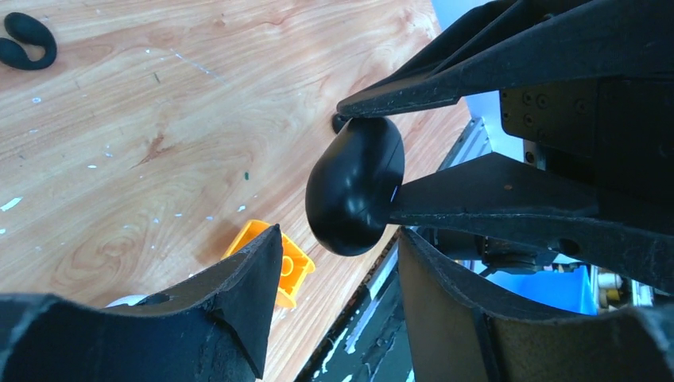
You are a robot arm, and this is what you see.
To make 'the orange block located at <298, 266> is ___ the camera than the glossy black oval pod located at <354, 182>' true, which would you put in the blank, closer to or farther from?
Farther from.
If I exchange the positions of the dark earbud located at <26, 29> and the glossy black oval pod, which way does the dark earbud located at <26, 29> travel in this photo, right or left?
Right.
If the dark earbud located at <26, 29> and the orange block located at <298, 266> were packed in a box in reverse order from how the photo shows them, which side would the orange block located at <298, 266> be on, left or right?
Left.
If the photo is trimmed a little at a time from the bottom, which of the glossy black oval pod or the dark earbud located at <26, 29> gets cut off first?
The glossy black oval pod.
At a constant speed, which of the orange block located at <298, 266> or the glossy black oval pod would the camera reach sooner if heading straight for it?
The glossy black oval pod.
